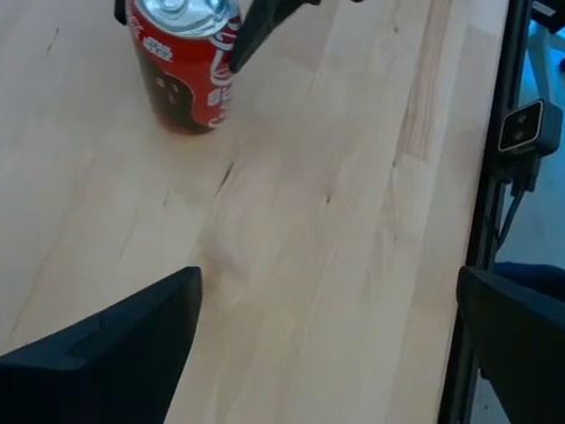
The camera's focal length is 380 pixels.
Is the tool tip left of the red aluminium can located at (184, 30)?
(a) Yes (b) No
(b) No

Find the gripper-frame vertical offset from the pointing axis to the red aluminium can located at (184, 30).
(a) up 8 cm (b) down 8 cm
(a) up 8 cm

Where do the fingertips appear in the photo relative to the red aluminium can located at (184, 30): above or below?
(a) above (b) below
(b) below

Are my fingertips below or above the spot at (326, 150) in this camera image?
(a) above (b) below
(b) below

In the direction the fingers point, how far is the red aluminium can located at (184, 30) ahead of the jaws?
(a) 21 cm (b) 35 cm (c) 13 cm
(c) 13 cm

